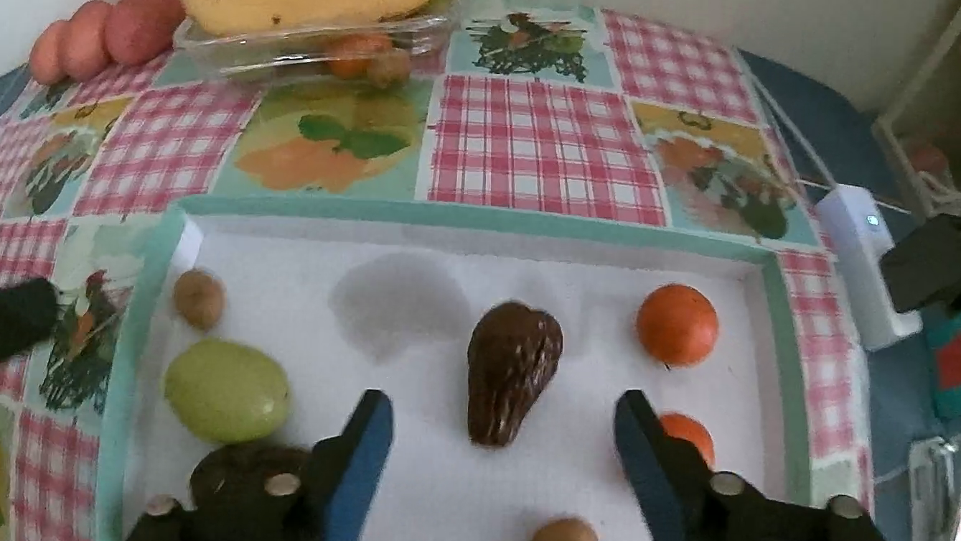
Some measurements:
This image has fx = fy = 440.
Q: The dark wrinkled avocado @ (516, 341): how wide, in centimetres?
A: 2.8 cm
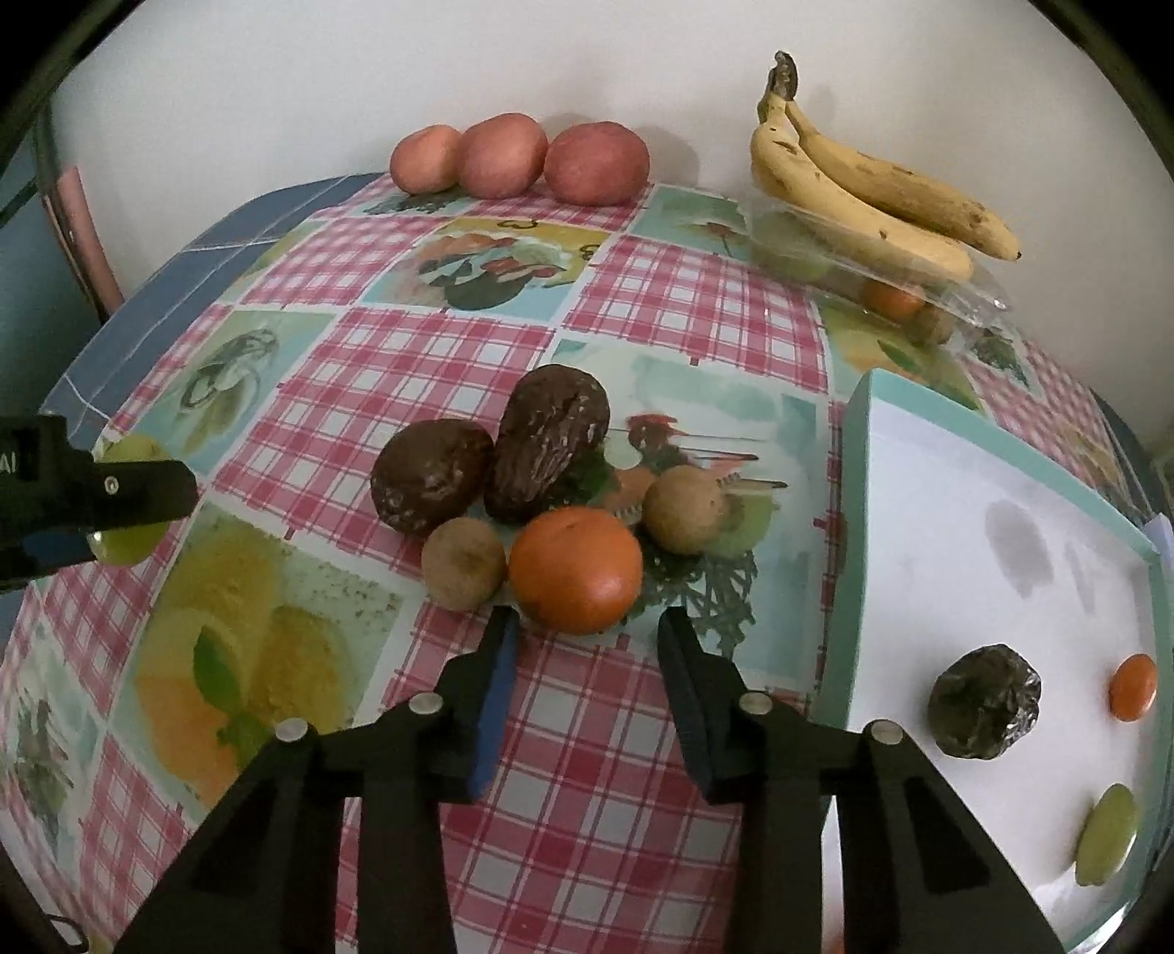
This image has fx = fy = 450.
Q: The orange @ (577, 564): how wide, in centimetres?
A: 3.4 cm
